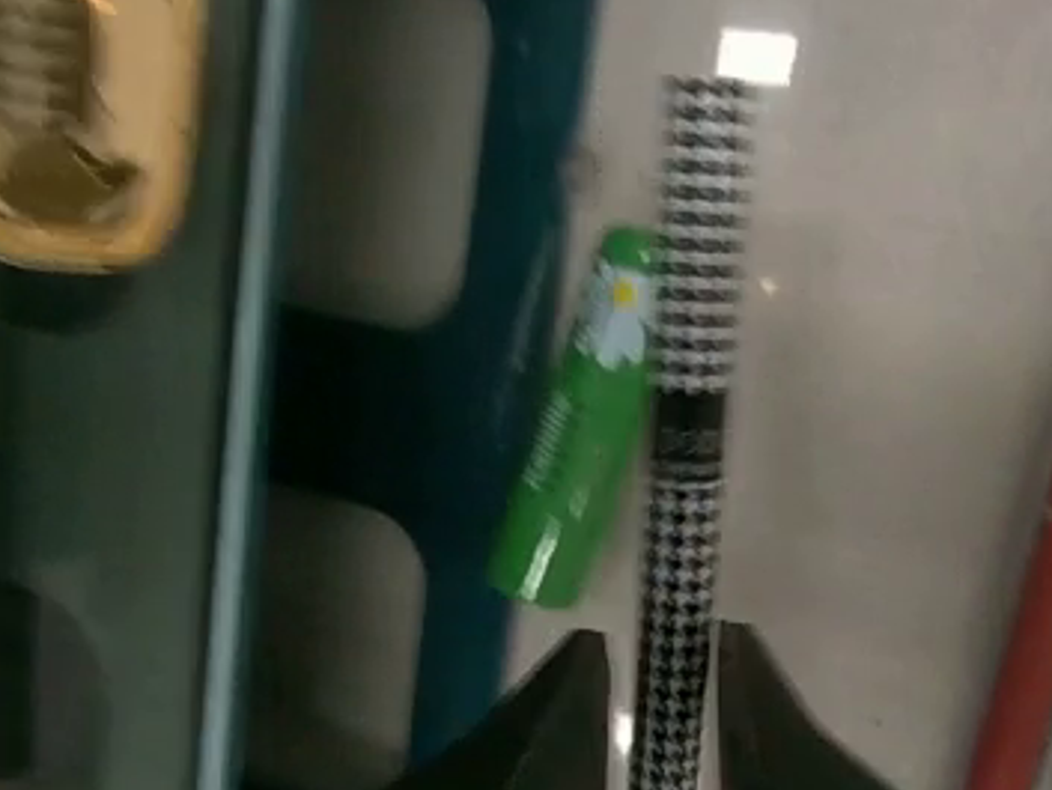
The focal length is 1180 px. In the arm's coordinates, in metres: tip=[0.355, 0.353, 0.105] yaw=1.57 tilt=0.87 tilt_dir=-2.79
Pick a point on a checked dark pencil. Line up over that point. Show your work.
Checked dark pencil: at (692, 463)
Going straight down, the gripper lands at: (826, 577)
Error right in the picture ≈ 0.013 m, after correcting for the viewing angle (in raw pixels, the point is left of the landing spot)
Error up in the picture ≈ 0.025 m
Picture right, in the arm's axes = (cos(yaw), sin(yaw)) = (cos(1.57), sin(1.57)) = (0.001, 1.000)
Picture up, in the arm's axes = (-sin(yaw), cos(yaw)) = (-1.000, 0.001)
Move = error right × picture right + error up × picture up = 0.013 × (0.001, 1.000) + 0.025 × (-1.000, 0.001) = (-0.025, 0.013) m
Target = tip + move = (0.355, 0.353) + (-0.025, 0.013) = (0.330, 0.366) m
Length of the move = √((-0.025)² + 0.013²) = 0.028 m
Lined up before moving (within 0.02 m)? 0.028 ≥ 0.02, so no
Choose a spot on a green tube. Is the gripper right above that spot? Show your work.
Green tube: at (573, 415)
Going straight down, the gripper lands at: (826, 577)
Error right in the picture ≈ -0.036 m
Error up in the picture ≈ 0.030 m
Picture right, in the arm's axes = (cos(yaw), sin(yaw)) = (cos(1.57), sin(1.57)) = (0.001, 1.000)
Picture up, in the arm's axes = (-sin(yaw), cos(yaw)) = (-1.000, 0.001)
Move = error right × picture right + error up × picture up = -0.036 × (0.001, 1.000) + 0.030 × (-1.000, 0.001) = (-0.030, -0.036) m
Target = tip + move = (0.355, 0.353) + (-0.030, -0.036) = (0.325, 0.317) m
Length of the move = √((-0.030)² + (-0.036)²) = 0.047 m
Lined up (within 0.02 m)? 0.047 ≥ 0.02, so no
